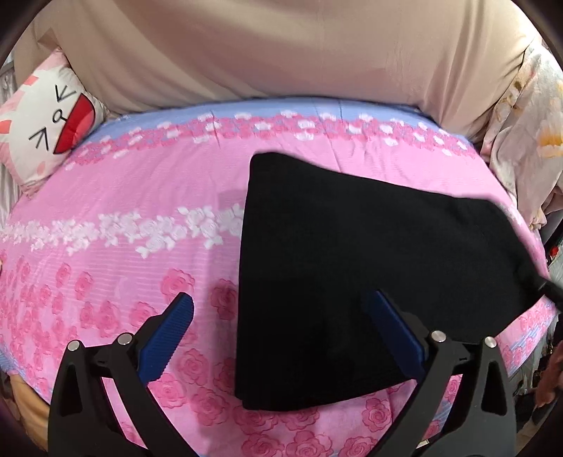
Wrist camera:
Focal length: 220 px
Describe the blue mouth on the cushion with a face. The mouth on the cushion is red, not blue.
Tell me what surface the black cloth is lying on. It is lying on a bed covered with a pink floral sheet.
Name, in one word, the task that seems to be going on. Folding
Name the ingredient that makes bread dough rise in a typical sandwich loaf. Yeast
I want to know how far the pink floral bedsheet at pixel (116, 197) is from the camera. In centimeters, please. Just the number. 25.4
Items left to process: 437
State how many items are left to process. 437 items
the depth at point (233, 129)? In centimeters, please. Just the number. 37.5
